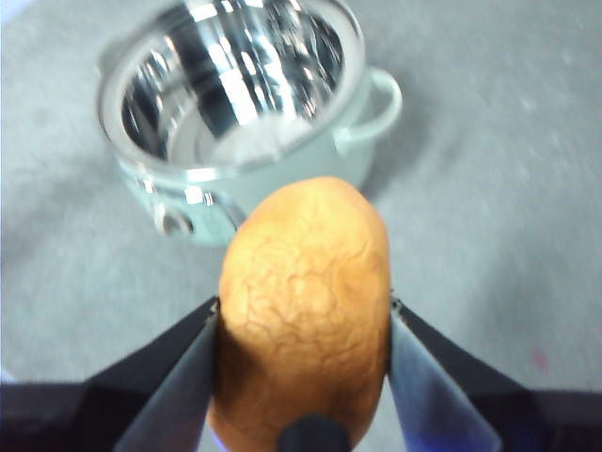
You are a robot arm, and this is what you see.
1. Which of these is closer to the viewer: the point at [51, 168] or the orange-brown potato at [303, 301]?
The orange-brown potato at [303, 301].
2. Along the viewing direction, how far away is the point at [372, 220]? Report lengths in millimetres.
Roughly 114 millimetres.
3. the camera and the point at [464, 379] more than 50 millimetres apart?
Yes.
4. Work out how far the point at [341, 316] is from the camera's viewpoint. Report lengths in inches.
Roughly 4.0 inches.
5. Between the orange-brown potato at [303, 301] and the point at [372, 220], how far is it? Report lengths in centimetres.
Roughly 3.1 centimetres.
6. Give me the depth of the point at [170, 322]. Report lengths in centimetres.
Roughly 40.7 centimetres.
